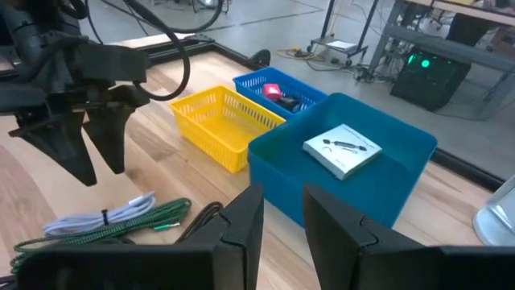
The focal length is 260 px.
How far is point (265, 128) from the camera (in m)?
0.434
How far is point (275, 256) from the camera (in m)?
0.294
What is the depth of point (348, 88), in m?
2.697
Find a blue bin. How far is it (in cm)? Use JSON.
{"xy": [376, 188], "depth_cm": 39.7}
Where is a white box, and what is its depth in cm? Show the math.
Pixel: (342, 149)
Opposite edges: (324, 133), (362, 165)
Span in the image = √((362 - 324)² + (165 - 133)²) = 50 px
Physical span ≈ 8.3 cm
Distance from the camera = focal length × physical span / span in the image = 260 × 8.3 / 50 = 43.2 cm
